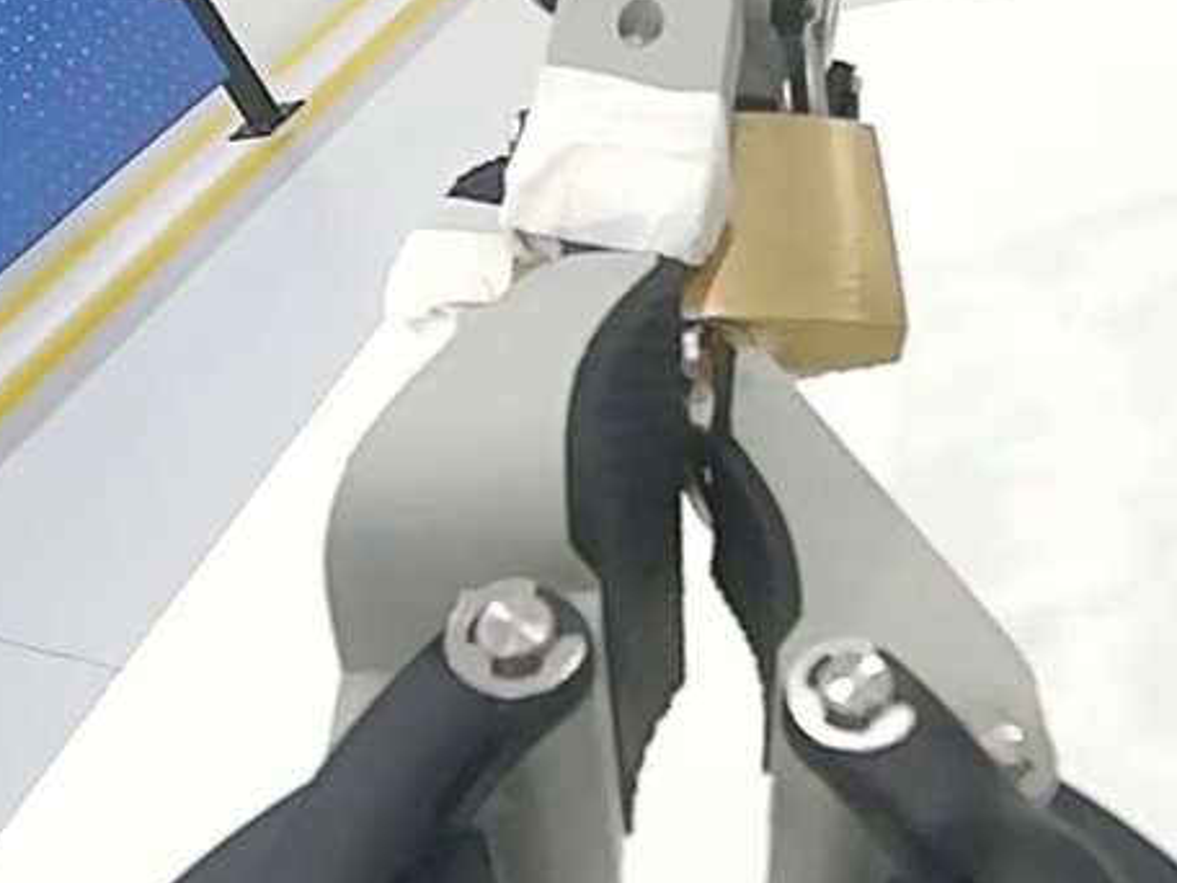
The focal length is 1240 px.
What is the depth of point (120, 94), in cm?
239.4
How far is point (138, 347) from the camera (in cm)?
209.8
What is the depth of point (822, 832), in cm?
8.4
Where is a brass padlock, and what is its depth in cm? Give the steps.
Position in the image: (801, 272)
Edges: (721, 243), (894, 243)
Size in the image = 894 - 721 = 173 px
True size ≈ 2.1 cm
Depth = focal length · true size / size in the image = 1240 · 2.1 / 173 = 15.1 cm
